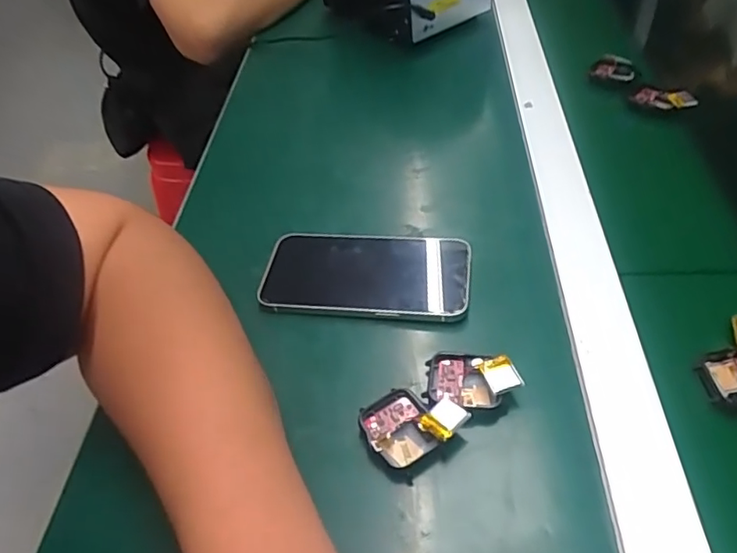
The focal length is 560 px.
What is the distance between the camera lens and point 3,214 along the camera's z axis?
0.269 m

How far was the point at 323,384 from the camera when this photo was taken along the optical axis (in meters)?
0.338

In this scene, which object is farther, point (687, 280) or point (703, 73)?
point (703, 73)

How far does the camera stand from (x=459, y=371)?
0.333 m

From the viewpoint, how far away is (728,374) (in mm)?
326

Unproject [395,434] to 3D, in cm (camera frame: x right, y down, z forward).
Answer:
(1.5, 8.9, 31.2)

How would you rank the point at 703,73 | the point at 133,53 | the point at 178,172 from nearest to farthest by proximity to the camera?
the point at 133,53
the point at 178,172
the point at 703,73

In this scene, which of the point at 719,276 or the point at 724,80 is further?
the point at 724,80

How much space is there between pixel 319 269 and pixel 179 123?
749 mm

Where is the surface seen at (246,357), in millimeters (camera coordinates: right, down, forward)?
(-66, 44, 300)

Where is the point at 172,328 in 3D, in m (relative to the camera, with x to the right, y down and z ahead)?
(-0.099, 0.026, 0.281)

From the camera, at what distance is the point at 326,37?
62.3cm

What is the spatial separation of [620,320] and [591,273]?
84 mm

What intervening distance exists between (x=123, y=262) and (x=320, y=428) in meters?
0.142

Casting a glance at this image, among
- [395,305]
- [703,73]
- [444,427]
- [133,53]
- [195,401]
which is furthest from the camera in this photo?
[703,73]

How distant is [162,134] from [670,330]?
3.230 feet

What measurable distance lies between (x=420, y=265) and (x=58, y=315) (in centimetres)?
22.3

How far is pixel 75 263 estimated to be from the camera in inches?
11.02

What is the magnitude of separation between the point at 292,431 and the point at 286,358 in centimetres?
5.3

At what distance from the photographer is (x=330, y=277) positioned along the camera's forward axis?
0.392 meters

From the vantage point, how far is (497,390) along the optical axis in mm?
313

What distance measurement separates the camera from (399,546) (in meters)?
0.275

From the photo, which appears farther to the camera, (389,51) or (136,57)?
(136,57)
